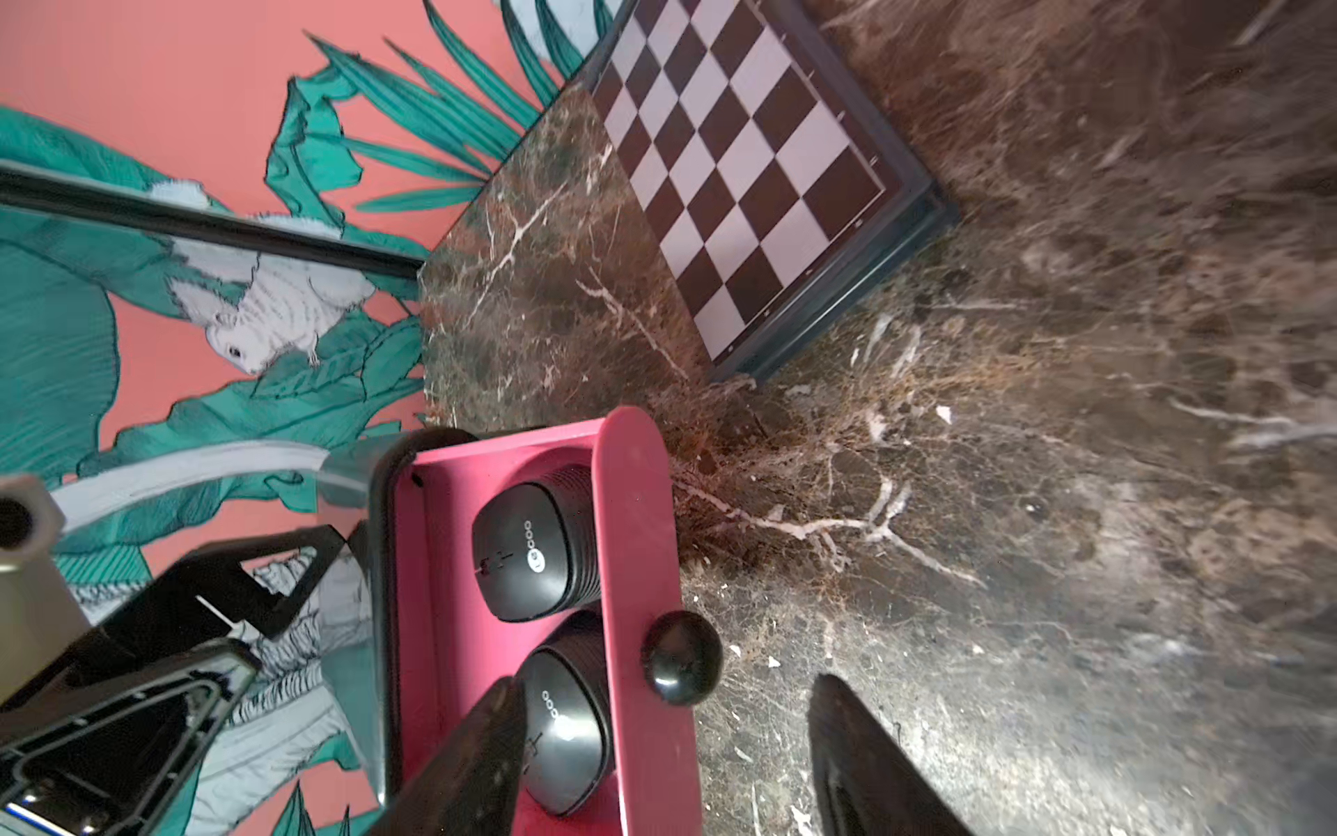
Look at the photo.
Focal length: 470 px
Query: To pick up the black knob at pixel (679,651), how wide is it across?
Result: about 2.9 cm
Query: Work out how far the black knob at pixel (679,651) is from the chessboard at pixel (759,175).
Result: about 21.1 cm
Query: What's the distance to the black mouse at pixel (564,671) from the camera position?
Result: about 19.0 cm
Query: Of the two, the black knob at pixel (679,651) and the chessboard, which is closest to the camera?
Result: the black knob
